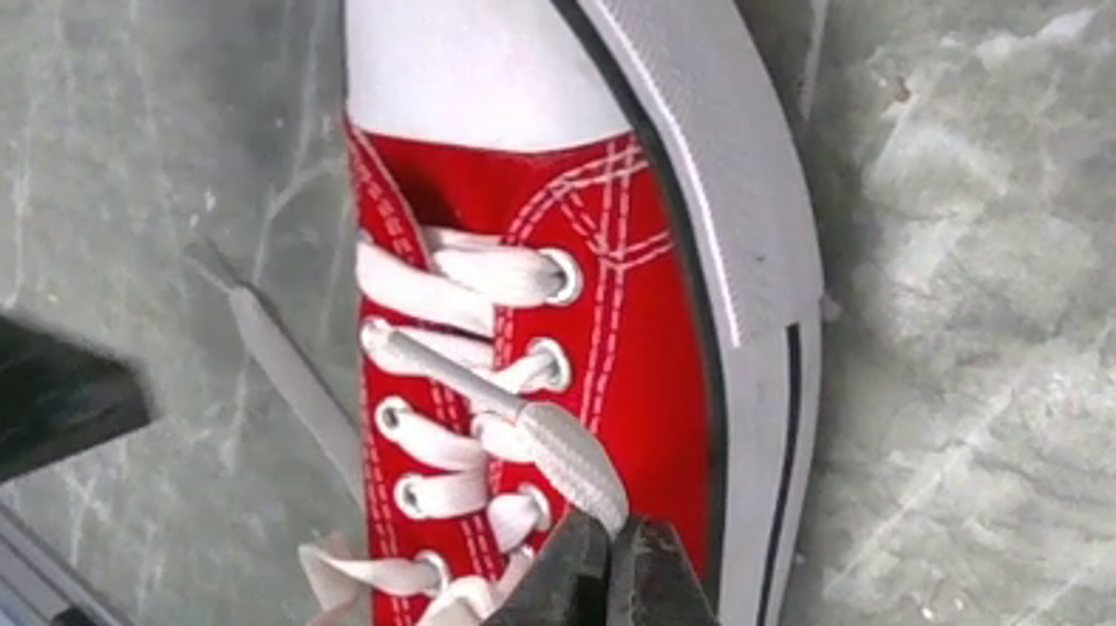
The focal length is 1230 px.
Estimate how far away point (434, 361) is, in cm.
22.2
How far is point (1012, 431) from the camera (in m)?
0.204
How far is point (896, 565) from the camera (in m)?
0.229
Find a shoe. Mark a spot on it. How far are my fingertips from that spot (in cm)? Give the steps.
Where the fingertips would meet: at (623, 548), depth ≈ 14.9 cm
Shoe: at (584, 222), depth ≈ 19.5 cm
Ahead = object depth − fingertip depth = 19.5 − 14.9 = 4.6 cm
Right of the fingertips ≈ -0.8 cm
Down from the fingertips ≈ -4.6 cm
Distance = √(ahead² + right² + down²) = √(4.6² + (-0.8)² + (-4.6)²) = 6.6 cm
